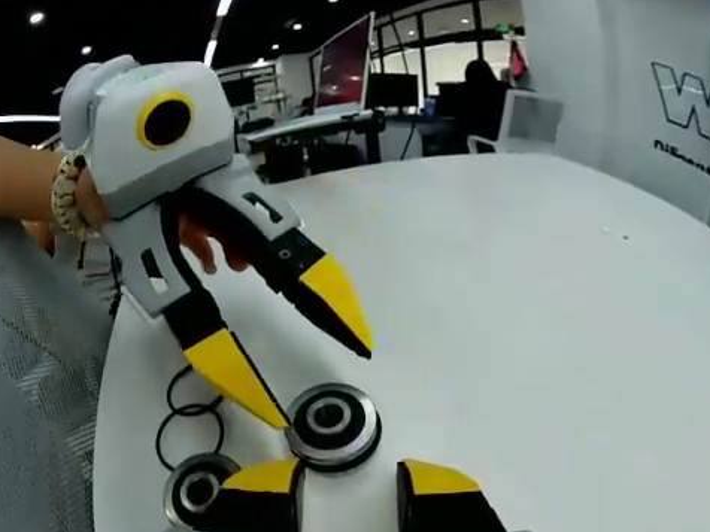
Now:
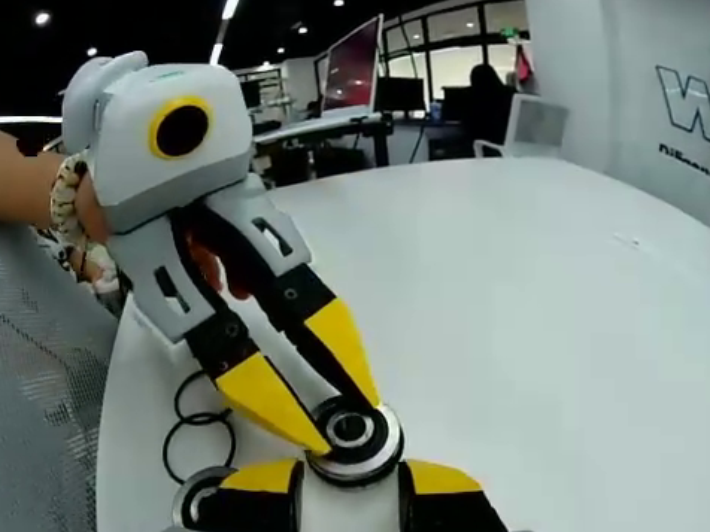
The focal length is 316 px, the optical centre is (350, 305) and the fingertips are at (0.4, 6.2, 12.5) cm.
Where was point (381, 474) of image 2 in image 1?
[360, 458]
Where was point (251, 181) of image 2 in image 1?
[237, 162]
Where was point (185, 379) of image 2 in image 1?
[178, 372]
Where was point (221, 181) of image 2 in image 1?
[207, 165]
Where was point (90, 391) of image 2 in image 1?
[88, 388]
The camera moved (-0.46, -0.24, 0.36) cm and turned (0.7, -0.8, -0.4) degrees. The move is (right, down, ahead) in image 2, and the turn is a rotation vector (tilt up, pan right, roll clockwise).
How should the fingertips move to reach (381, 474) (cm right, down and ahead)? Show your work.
Same point in image 1: (360, 458)
Lens distortion: too large to triangulate
Depth ≈ 11.2 cm
Right of the camera ≈ 1.2 cm
Down from the camera ≈ 6.7 cm
Offset = (right, down, depth) - fingertips = (1.2, 6.7, 11.2) - (0.4, 6.2, 12.5) = (0.8, 0.5, -1.3) cm
Would the fingertips close on that exact spot? yes
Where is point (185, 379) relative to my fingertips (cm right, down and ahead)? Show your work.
Same point in image 1: (178, 372)
Lens distortion: too large to triangulate
Depth ≈ 17.6 cm
Right of the camera ≈ -10.4 cm
Down from the camera ≈ 4.7 cm
Offset = (right, down, depth) - fingertips = (-10.4, 4.7, 17.6) - (0.4, 6.2, 12.5) = (-10.8, -1.5, 5.1) cm
Would the fingertips close on that exact spot? no
